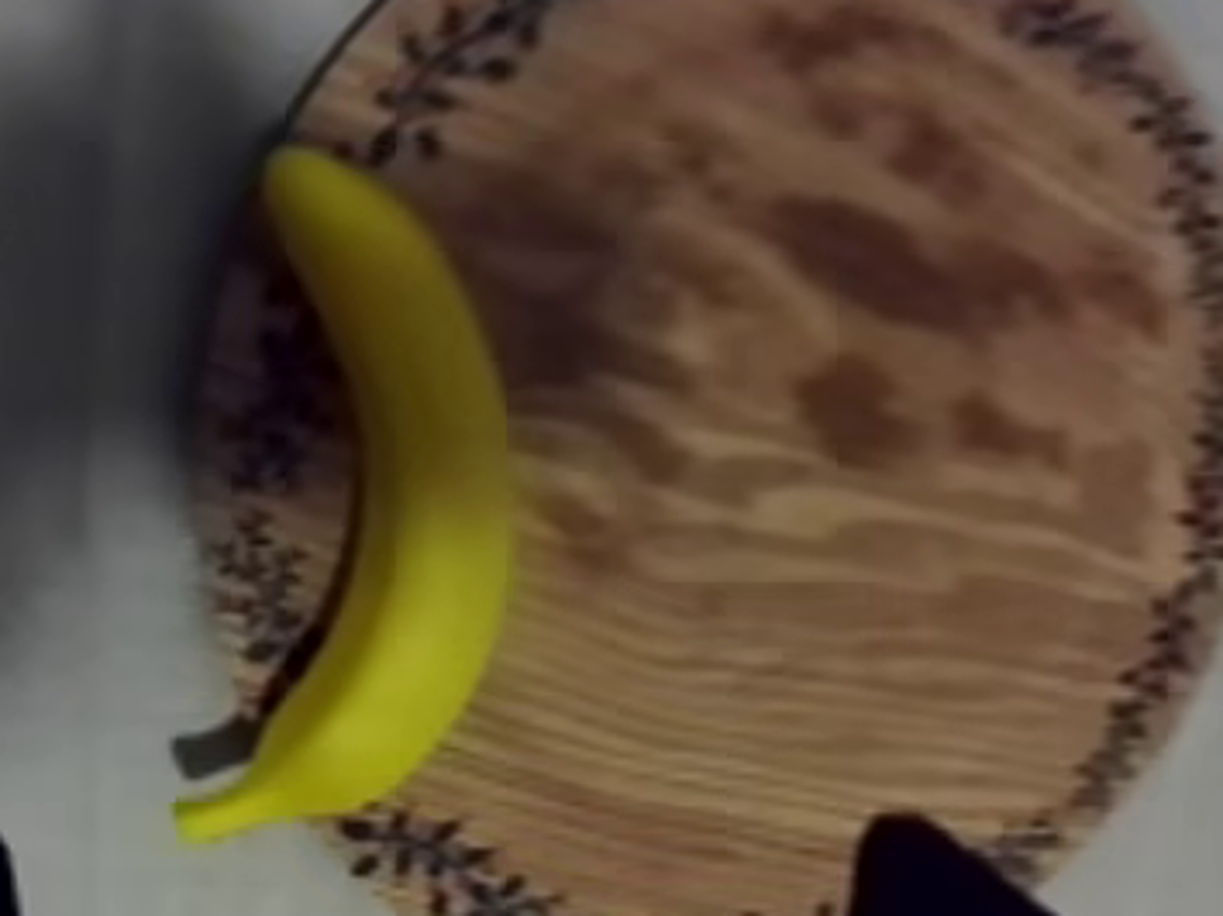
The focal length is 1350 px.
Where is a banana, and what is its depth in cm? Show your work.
Location: (373, 704)
Endpoints: (327, 815), (409, 211)
Apparent size = sqrt((409 - 327)**2 + (815 - 211)**2) = 610 px
Actual size ~ 12.5 cm
Distance = focal length * actual size / apparent size = 1350 * 12.5 / 610 = 27.7 cm
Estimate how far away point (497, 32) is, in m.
0.269
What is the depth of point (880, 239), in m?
0.312
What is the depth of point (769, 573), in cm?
32.7
